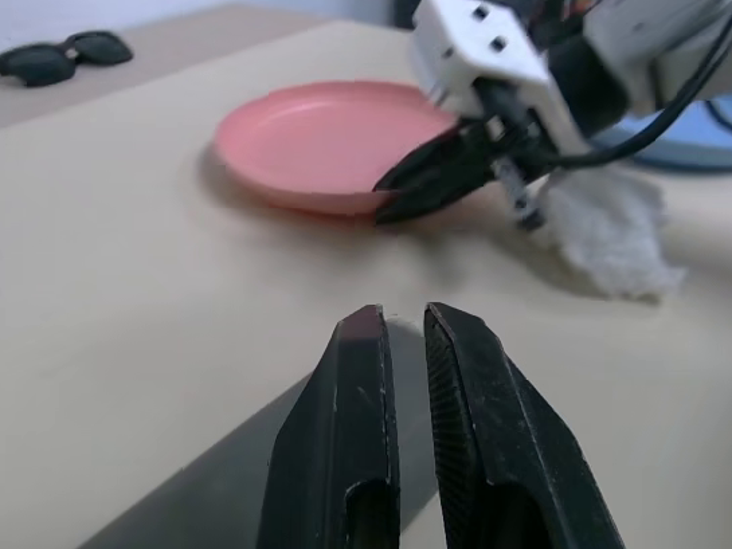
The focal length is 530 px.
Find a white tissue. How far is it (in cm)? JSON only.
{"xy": [603, 212], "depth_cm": 25.7}
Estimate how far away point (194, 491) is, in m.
0.173
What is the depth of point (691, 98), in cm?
20.5
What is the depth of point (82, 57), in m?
0.552
